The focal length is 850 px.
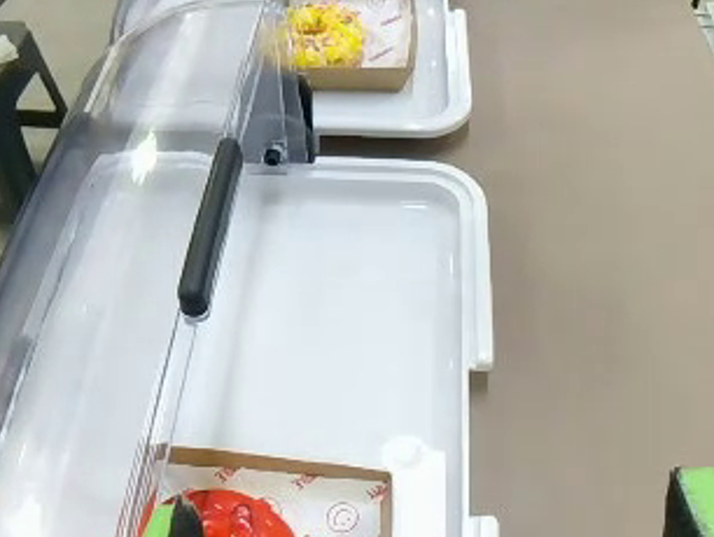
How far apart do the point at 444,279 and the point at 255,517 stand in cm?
22.3

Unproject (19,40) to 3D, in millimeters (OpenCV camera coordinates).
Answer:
(-709, -476, 1638)

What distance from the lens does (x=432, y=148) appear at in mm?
669

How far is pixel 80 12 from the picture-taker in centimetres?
243.9

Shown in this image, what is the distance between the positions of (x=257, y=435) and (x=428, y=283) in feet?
0.521

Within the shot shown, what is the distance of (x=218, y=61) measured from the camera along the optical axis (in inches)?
17.36

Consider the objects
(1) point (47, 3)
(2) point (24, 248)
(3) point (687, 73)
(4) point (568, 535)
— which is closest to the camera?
(2) point (24, 248)

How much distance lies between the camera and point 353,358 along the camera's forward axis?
53.5 centimetres

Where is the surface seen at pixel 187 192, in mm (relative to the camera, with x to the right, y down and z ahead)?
(-77, -34, 377)

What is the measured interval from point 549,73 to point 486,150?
0.127 meters

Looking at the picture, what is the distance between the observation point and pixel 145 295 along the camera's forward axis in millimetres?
348

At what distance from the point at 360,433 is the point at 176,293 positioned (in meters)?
0.212

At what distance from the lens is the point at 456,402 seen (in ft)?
1.638

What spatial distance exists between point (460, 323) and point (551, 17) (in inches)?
16.30

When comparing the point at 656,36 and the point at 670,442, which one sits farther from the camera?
the point at 656,36

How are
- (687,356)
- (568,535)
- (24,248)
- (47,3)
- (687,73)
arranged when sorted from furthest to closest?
(47,3) > (687,73) > (687,356) > (568,535) > (24,248)

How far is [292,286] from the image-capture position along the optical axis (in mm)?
574

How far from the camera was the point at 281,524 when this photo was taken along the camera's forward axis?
43.3cm

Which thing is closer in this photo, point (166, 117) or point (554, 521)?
point (166, 117)

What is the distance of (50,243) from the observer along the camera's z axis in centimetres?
40.4

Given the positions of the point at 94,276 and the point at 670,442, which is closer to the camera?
the point at 94,276

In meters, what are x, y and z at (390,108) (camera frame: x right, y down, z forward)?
(0.027, -0.129, 0.674)

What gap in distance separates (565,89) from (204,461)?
463 mm
